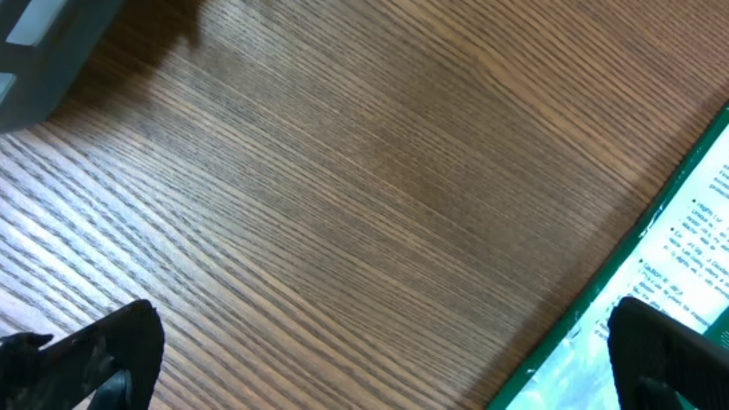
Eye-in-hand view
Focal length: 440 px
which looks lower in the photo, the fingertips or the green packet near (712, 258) the fingertips
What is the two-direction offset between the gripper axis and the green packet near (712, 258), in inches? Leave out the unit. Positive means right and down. (5.4, 1.6)
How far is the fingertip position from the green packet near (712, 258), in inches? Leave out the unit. 6.4
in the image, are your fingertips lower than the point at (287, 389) no
